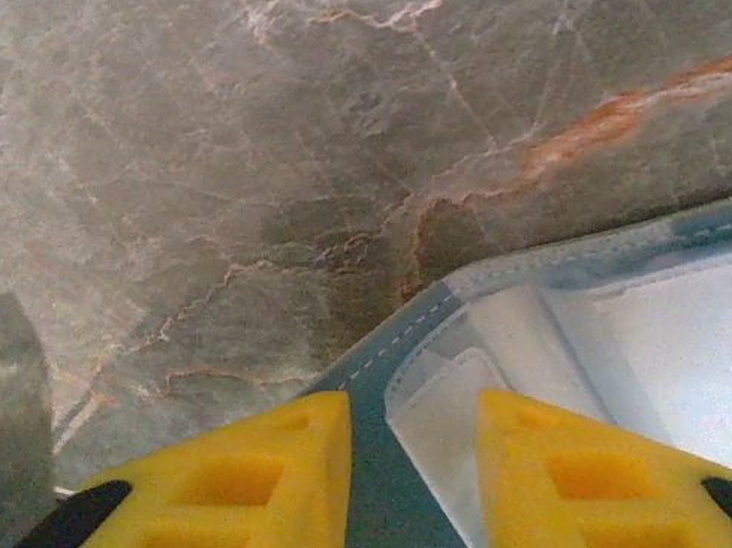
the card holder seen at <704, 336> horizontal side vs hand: right
